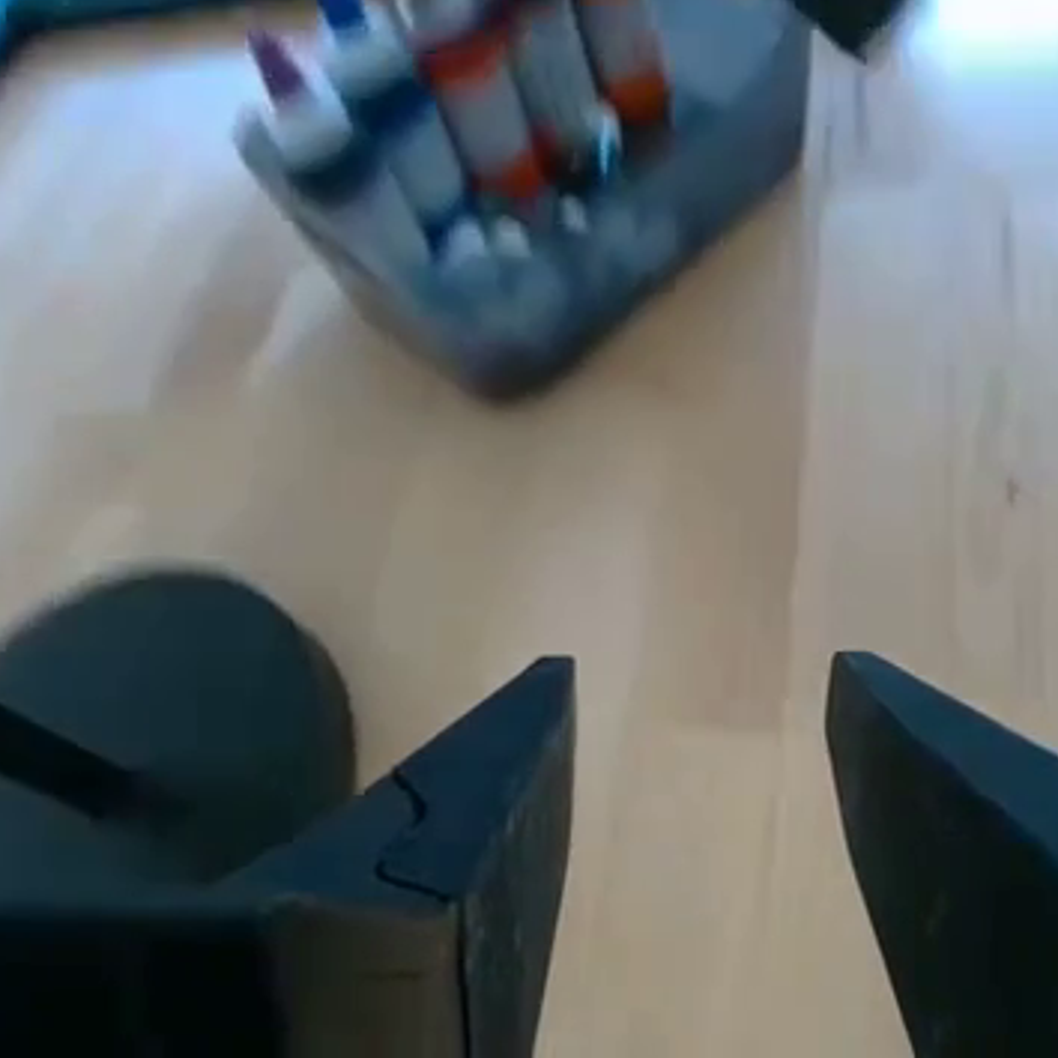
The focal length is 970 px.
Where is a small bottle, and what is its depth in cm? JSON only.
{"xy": [330, 162], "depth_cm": 33.4}
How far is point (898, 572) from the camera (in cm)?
30.3
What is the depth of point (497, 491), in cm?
35.6
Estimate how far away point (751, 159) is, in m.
0.389
